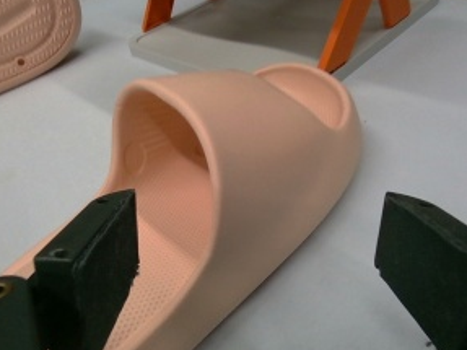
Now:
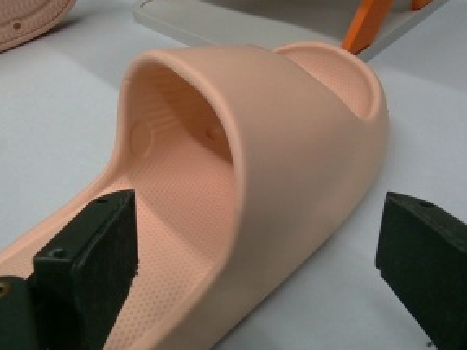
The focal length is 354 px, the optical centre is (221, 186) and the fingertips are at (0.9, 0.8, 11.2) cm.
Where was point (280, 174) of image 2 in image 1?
[253, 180]
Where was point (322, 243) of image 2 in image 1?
[303, 242]
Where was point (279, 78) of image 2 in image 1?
[251, 97]
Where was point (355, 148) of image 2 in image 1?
[326, 155]
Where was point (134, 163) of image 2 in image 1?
[129, 180]
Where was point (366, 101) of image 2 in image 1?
[338, 113]
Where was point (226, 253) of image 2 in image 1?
[209, 251]
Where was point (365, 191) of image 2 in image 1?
[340, 193]
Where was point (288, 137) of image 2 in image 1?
[260, 148]
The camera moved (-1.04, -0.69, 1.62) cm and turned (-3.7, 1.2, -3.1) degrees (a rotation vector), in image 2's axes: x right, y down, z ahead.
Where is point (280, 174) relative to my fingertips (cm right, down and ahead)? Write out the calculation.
In image 1: (253, 180)
Lens distortion: small
Without the rotation = (253, 180) rotated by (3.7, -1.2, 3.1) degrees = (247, 159)
Shift in x = 247 - 280 = -33 px
Pixels from centre = 247 - 221 = 26 px
Depth = (focal length * move right - pixels from centre * move ahead) / shift = (354 * (-1.04) - 26 * 1.62) / (-33) = (-368.16 - 42.12) / (-33) = -410.28 / (-33) = 12.4 cm
Right of the camera = (x - centre x) * depth / focal length = (280 - 221) * 12.4 / 354 = 2.1 cm
Down from the camera = (y - centre y) * depth / focal length = (174 - 186) * 12.4 / 354 = -0.4 cm
From the fingertips = (right, down, depth) - fingertips = (2.1, -0.4, 12.4) - (0.9, 0.8, 11.2) = (1.2, -1.2, 1.2) cm
Between the fingers? maybe
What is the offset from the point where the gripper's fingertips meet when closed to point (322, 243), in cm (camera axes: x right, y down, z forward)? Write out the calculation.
In image 1: (303, 242)
Lens distortion: small
Without the rotation = (303, 242) rotated by (3.7, -1.2, 3.1) degrees = (292, 223)
Shift in x = 292 - 322 = -30 px
Pixels from centre = 292 - 221 = 71 px
Depth = (focal length * move right - pixels from centre * move ahead) / shift = (354 * (-1.04) - 71 * 1.62) / (-30) = (-368.16 - 115.02) / (-30) = -483.18 / (-30) = 16.1 cm
Right of the camera = (x - centre x) * depth / focal length = (322 - 221) * 16.1 / 354 = 4.6 cm
Down from the camera = (y - centre y) * depth / focal length = (243 - 186) * 16.1 / 354 = 2.6 cm
From the fingertips = (right, down, depth) - fingertips = (4.6, 2.6, 16.1) - (0.9, 0.8, 11.2) = (3.7, 1.8, 4.9) cm
Between the fingers? no
